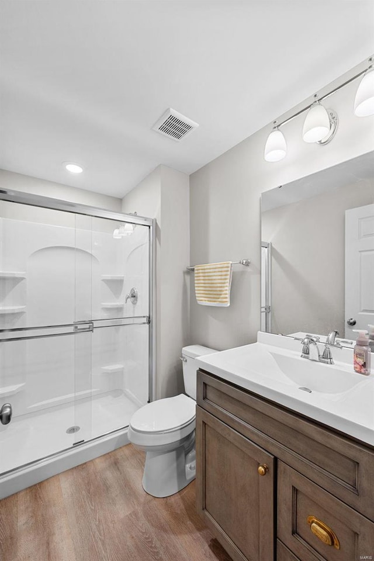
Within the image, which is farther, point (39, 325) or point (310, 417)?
point (39, 325)

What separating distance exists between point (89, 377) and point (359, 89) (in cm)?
242

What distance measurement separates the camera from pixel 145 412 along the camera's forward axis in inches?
62.8

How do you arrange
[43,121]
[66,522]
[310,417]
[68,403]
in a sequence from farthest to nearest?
[68,403]
[43,121]
[66,522]
[310,417]

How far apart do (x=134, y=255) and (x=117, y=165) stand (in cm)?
80

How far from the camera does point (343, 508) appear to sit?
25.5 inches

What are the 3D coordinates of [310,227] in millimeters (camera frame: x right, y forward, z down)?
(677, 1350, -293)

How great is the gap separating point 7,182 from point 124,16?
6.16ft

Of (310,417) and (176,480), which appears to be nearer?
(310,417)

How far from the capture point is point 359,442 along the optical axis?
64 centimetres

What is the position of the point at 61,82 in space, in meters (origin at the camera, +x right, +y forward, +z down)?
(-0.66, 1.29, -1.04)

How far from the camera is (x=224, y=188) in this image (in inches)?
75.7

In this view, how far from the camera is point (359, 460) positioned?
0.62 metres

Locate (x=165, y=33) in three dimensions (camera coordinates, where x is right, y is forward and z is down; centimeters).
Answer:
(-9, 104, -105)

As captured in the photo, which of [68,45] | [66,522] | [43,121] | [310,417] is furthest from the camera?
[43,121]

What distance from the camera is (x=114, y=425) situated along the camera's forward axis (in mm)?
1965

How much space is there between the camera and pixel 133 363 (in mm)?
2150

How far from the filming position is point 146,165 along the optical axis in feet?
6.98

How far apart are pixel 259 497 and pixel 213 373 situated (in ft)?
1.46

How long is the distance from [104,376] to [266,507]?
1566 millimetres

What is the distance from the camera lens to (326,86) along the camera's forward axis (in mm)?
1287

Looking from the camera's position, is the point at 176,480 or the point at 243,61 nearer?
the point at 243,61

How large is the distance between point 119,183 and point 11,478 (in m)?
2.44
